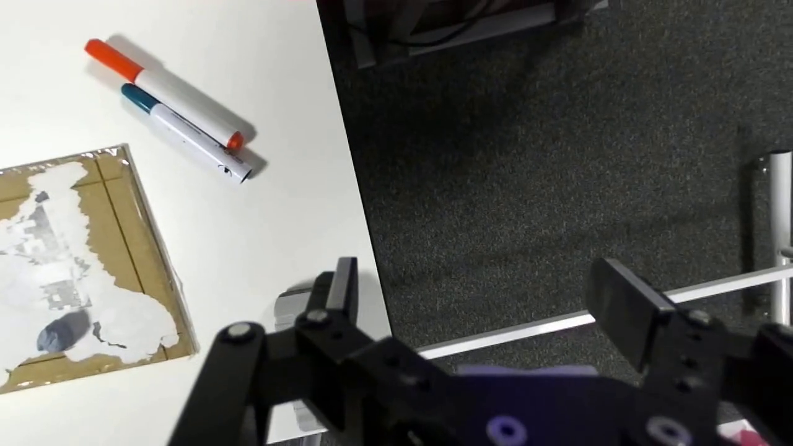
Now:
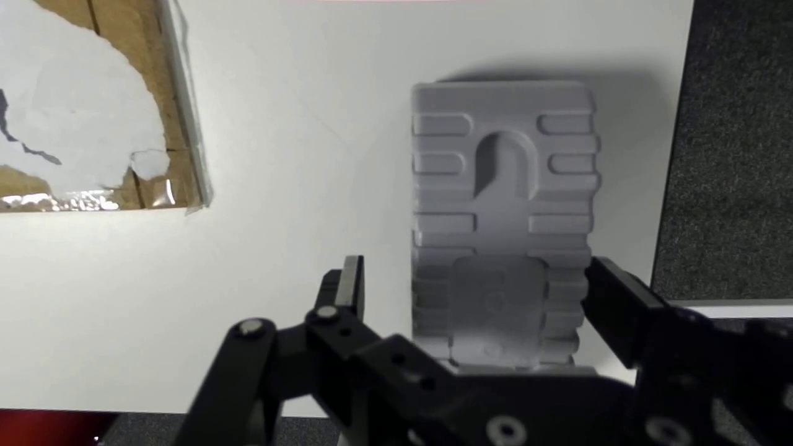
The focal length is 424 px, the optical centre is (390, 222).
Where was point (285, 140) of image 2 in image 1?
[230, 319]
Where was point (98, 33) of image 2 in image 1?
[144, 293]
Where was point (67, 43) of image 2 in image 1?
[130, 299]
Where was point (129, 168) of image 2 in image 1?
[160, 344]
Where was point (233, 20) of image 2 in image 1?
[201, 279]
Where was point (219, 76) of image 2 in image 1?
[198, 300]
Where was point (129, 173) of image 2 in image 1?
[160, 346]
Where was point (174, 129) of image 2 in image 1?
[180, 324]
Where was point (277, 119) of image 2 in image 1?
[225, 312]
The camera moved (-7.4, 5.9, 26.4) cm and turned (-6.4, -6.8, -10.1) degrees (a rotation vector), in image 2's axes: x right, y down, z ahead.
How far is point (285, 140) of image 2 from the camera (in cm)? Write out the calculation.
Same point in image 1: (230, 319)
Lens distortion: small
Corrected for the turn = (230, 319) rotated by (6.4, 6.8, 10.1) degrees = (277, 244)
Shift in y = 244 − 140 = 104 px
Pixels from centre = 244 − 222 = 22 px
Depth = (focal length × move down − pixels from centre × move ahead) ÷ shift = (424 × 5.9 − 22 × 26.4) ÷ 104 = (2501.6 − 580.8) ÷ 104 = 1920.8 ÷ 104 = 18.5 cm
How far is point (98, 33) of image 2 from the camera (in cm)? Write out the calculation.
Same point in image 1: (144, 293)
Lens distortion: small
Corrected for the turn = (144, 293) rotated by (6.4, 6.8, 10.1) degrees = (204, 206)
Shift in y = 206 − 33 = 173 px
Pixels from centre = 206 − 222 = -16 px
Depth = (focal length × move down − pixels from centre × move ahead) ÷ shift = (424 × 5.9 − (-16) × 26.4) ÷ 173 = (2501.6 − (-422.4)) ÷ 173 = 2924 ÷ 173 = 16.9 cm
